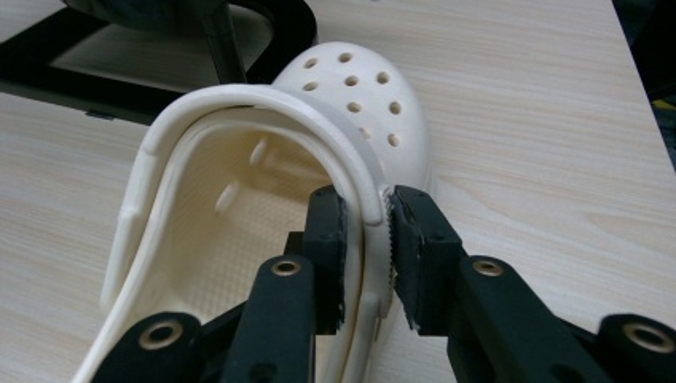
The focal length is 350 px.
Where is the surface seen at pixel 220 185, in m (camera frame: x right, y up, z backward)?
(-0.056, 0.002, -0.167)

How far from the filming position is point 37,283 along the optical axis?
0.181 meters

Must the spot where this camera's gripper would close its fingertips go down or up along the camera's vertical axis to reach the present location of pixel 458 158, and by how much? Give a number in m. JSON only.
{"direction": "up", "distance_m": 0.028}

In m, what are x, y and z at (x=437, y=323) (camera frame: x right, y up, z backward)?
(0.022, -0.029, -0.077)

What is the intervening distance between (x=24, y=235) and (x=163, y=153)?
0.153m

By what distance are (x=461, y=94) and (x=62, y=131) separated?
0.304 meters

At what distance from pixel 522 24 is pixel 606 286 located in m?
0.275

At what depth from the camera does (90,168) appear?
0.231 m

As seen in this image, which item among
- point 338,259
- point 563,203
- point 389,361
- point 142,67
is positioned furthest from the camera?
point 142,67

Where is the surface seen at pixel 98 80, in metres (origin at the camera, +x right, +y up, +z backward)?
(-0.190, 0.088, -0.273)

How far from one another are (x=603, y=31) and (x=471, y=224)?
0.283 metres

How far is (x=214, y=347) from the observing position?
63 mm

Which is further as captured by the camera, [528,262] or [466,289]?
[528,262]

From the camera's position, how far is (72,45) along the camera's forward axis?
327 mm

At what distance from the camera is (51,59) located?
312 millimetres

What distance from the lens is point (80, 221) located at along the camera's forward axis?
0.205 metres

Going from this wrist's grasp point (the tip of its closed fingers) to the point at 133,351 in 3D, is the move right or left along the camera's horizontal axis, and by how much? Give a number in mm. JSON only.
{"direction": "left", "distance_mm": 40}

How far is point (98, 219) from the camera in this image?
0.675ft

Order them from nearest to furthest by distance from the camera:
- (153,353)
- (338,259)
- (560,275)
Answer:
(153,353), (338,259), (560,275)

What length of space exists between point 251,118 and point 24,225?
188 millimetres

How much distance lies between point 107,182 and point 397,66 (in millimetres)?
238

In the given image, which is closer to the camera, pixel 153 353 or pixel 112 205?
pixel 153 353

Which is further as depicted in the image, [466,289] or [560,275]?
[560,275]

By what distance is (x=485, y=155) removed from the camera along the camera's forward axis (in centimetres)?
23.3

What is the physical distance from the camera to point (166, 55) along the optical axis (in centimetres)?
31.4

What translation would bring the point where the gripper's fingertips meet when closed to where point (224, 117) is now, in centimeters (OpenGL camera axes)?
(-4.6, 3.1, -0.1)

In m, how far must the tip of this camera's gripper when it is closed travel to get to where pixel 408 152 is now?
0.054
